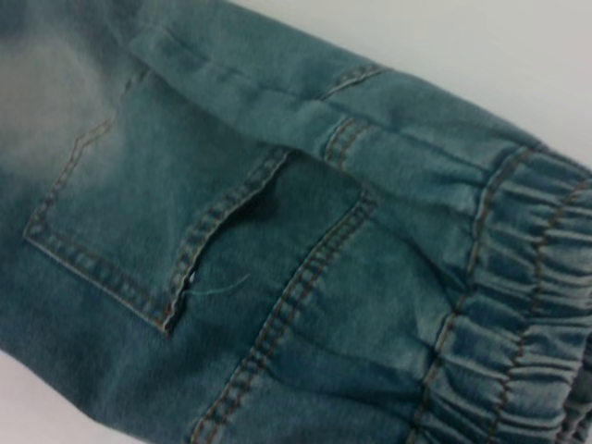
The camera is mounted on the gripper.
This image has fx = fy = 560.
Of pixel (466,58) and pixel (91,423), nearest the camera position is pixel (91,423).
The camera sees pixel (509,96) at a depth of 26 cm.
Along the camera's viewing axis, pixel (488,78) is 27 cm out.
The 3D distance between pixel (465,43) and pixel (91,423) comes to 25 cm.
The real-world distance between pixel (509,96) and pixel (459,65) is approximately 3 cm.
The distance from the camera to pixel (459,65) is 28 cm.
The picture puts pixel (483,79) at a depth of 27 cm.
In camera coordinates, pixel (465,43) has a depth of 28 cm.
